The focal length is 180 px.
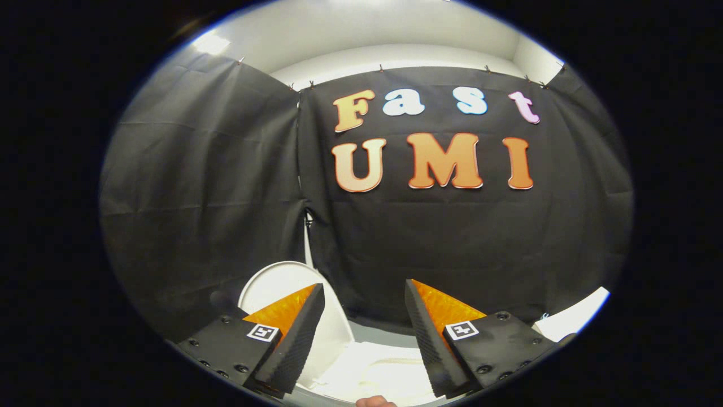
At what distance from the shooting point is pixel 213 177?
0.659 meters

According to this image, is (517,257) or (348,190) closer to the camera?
(517,257)

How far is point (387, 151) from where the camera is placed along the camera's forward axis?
102.6cm

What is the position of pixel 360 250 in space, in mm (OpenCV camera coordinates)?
(-39, 289, 1172)

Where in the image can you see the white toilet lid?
[282, 288]

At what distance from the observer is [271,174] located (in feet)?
3.455

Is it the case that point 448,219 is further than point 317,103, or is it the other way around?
point 317,103

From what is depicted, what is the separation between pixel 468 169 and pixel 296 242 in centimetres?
121.3

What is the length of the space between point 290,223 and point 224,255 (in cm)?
55.6

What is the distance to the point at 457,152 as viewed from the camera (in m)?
0.862

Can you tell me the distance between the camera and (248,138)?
0.863 meters

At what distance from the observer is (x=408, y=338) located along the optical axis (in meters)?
1.087

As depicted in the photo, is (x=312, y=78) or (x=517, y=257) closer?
(x=517, y=257)

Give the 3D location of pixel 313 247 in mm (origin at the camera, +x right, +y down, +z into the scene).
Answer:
(-409, 321, 1367)

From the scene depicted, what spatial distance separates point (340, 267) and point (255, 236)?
67.9 centimetres

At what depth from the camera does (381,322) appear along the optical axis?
48.65 inches

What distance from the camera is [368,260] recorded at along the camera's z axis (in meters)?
1.155

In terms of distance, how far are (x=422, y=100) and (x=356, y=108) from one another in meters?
0.458
